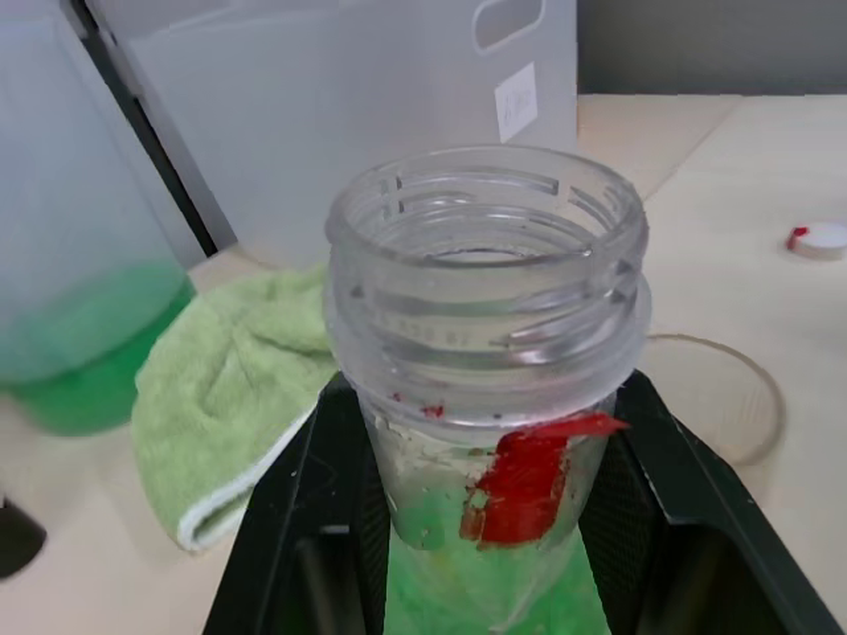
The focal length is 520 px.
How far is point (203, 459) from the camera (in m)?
0.319
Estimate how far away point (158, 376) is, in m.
0.361
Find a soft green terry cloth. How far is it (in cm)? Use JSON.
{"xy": [230, 382], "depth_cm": 34.3}
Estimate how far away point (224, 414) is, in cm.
33.7
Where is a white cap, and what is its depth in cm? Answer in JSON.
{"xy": [822, 241], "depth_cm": 35.2}
